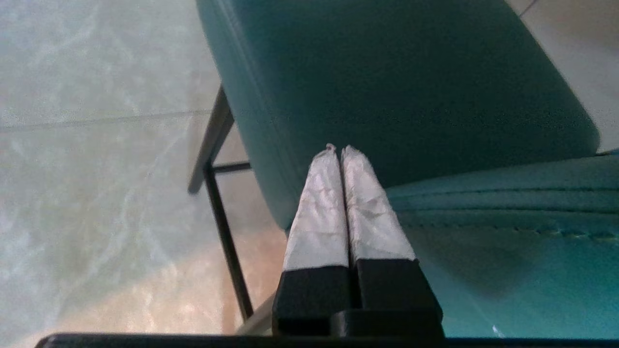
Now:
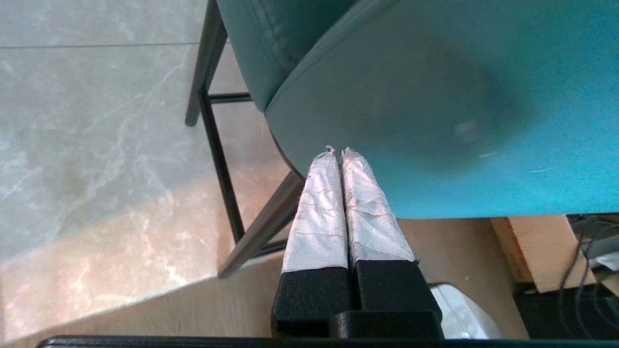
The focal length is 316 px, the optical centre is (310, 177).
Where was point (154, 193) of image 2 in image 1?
[158, 264]
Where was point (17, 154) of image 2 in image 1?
[20, 234]
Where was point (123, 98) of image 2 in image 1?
[127, 170]
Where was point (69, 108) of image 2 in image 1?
[74, 184]
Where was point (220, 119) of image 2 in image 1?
[223, 187]
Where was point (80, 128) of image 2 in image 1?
[84, 203]
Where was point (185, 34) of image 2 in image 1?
[187, 103]
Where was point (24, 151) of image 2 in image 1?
[27, 230]
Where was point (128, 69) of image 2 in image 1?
[133, 141]
